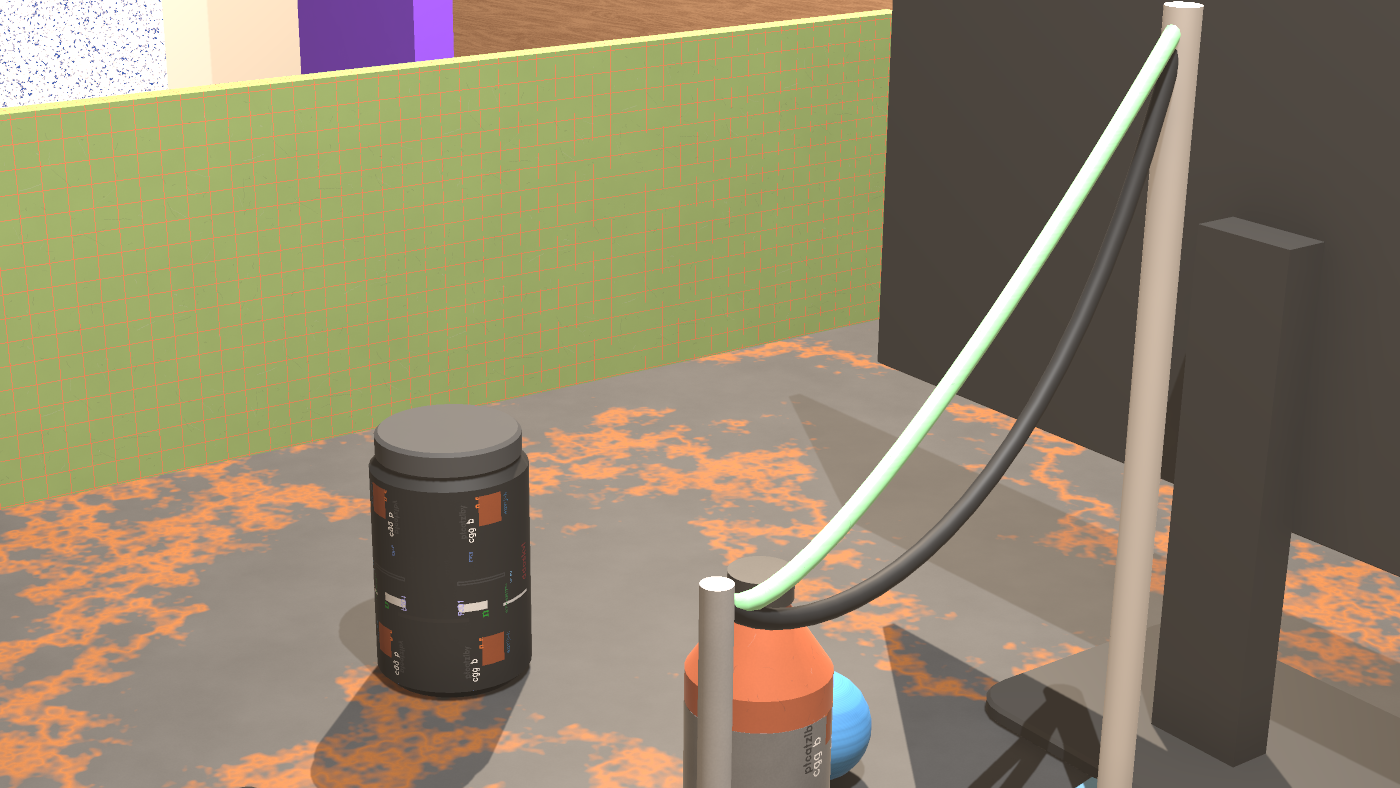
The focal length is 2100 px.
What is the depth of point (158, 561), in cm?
130.3
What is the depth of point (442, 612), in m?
1.116
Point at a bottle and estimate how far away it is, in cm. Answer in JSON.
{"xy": [770, 698], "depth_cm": 91.1}
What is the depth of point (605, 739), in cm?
109.8
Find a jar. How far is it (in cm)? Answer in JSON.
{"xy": [451, 549], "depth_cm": 110.4}
